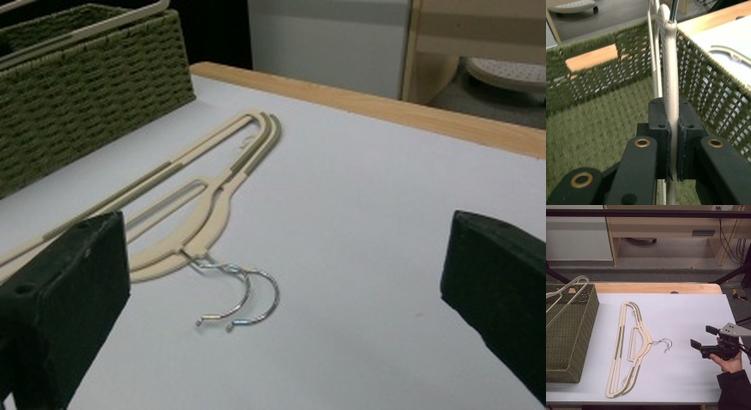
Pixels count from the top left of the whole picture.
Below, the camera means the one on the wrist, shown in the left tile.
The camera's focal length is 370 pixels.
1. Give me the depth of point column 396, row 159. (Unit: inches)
Depth: 14.8 in.
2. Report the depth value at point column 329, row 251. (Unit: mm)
Around 291 mm.
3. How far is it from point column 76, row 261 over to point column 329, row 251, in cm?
Approximately 23.8 cm.
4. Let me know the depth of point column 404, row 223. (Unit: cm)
30.7 cm from the camera.
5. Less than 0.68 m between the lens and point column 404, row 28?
no
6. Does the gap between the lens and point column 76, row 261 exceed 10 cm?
no
